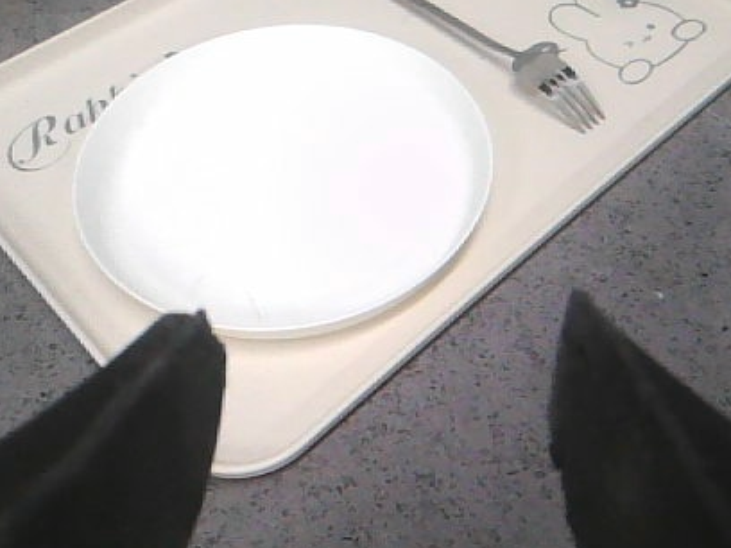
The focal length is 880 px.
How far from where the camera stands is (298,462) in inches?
12.82

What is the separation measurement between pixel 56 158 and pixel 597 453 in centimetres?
36.5

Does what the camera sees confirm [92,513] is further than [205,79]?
No

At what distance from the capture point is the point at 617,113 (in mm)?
422

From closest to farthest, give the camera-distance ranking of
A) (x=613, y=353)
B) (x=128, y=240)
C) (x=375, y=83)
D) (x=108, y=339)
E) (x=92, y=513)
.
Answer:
(x=92, y=513) → (x=613, y=353) → (x=108, y=339) → (x=128, y=240) → (x=375, y=83)

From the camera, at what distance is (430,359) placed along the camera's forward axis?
34.8cm

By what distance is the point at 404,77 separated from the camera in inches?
16.84

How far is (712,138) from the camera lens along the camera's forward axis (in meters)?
0.410

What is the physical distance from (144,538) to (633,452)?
0.053 m

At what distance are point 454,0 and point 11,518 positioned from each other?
0.451m

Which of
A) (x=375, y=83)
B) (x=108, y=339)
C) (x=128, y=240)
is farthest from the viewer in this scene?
(x=375, y=83)

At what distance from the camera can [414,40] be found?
46.3 cm

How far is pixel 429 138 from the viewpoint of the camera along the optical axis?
1.344ft

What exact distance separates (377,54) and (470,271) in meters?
0.133

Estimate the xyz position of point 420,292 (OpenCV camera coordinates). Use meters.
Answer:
(0.022, 0.008, 0.363)

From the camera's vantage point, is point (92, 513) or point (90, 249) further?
point (90, 249)

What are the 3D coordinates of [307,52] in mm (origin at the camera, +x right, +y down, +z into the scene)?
(-30, -113, 442)

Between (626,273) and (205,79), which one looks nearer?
(626,273)

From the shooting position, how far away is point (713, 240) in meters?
0.375

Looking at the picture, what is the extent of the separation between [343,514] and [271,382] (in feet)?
0.189

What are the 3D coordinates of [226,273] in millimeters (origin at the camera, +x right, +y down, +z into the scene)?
(-58, -1, 370)

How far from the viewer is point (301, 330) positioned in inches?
13.57

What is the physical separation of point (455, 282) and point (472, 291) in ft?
0.036
